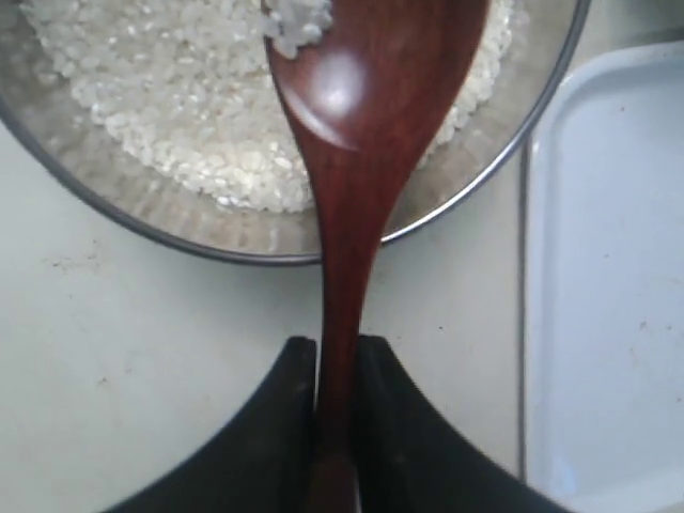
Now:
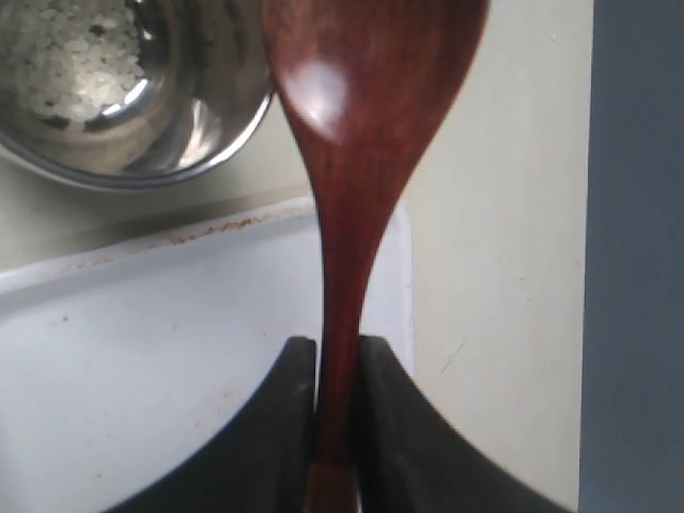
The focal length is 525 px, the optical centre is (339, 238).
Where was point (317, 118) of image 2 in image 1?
moved
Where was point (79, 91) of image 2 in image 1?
out of view
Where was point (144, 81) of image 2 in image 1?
out of view
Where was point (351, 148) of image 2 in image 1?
moved
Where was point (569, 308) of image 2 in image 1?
out of view
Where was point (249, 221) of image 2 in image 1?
out of view
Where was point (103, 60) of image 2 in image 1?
out of view
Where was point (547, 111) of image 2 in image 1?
out of view
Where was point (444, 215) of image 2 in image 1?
out of view
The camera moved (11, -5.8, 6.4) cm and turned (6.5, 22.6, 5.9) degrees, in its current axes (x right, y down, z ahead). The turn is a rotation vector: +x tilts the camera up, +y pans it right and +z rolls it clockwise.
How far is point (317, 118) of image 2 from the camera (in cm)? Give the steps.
Match in image 1: it moved, so can't triangulate
Depth ≈ 8.5 cm
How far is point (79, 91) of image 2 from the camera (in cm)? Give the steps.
Match in image 1: out of view, so can't triangulate
Depth ≈ 16.2 cm
